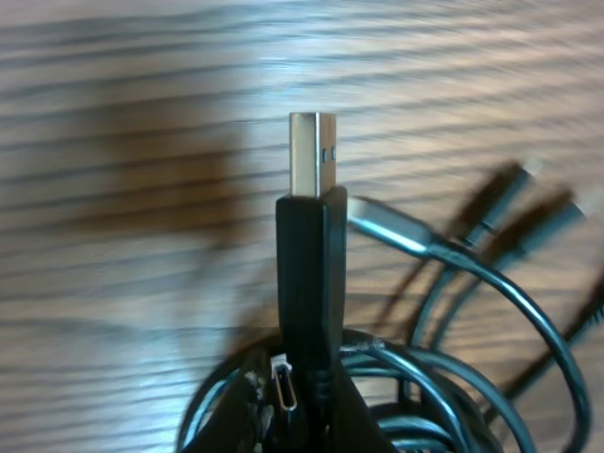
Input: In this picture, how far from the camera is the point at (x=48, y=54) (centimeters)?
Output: The depth is 9.9 centimeters.
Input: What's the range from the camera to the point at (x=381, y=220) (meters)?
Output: Estimated at 0.131 meters.
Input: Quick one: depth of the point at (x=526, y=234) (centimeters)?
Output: Maybe 14.9 centimeters.
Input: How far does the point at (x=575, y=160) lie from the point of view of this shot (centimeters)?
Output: 14.6 centimeters or so.
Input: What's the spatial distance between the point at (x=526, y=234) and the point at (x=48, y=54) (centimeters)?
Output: I'd say 15.9 centimeters.
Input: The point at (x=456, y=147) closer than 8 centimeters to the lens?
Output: no
